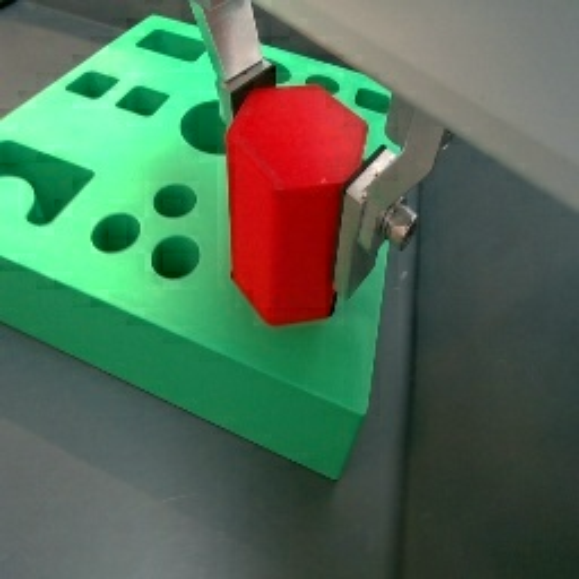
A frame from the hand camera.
Q1. In three-dimensional space, how far apart are point <534, 191> and point <114, 220>? A rough figure will do. Spell it out.
A1. nine inches

Q2. I want the one farther from the camera, point <114, 220> or point <424, 521>.
A2. point <114, 220>

Q3. Would you say point <177, 329> lies more than 9 inches from where the camera is?
A3. no

Q4. Roughly how far is point <89, 125> from point <277, 236> in the actual scene? A rough figure will do. Spell it out.
A4. six inches

Q5. Say whether point <534, 191> is located less than 19 inches from the camera that shot this.
A5. yes

Q6. quick check: point <32, 473> or point <89, 125> closer to cam?
A6. point <32, 473>

